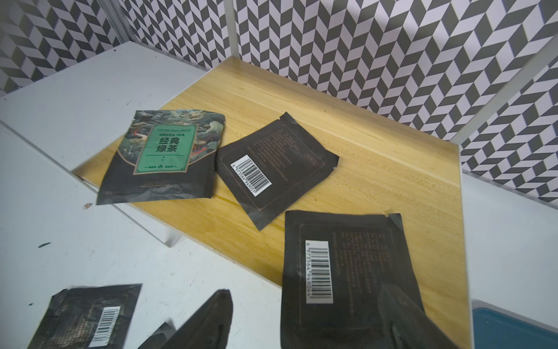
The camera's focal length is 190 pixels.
which way does the green-faced sachet at pixel (164, 154) need to move to get to the barcode-labelled tea bag at pixel (347, 265)? left or right?

right

What vertical direction in the picture is the green-faced sachet at pixel (164, 154) from the barcode-labelled tea bag at pixel (347, 265), up or down?

up

Would moving the gripper ahead by 2 centimeters carry its fingertips past the barcode-labelled tea bag at pixel (347, 265)?

nope

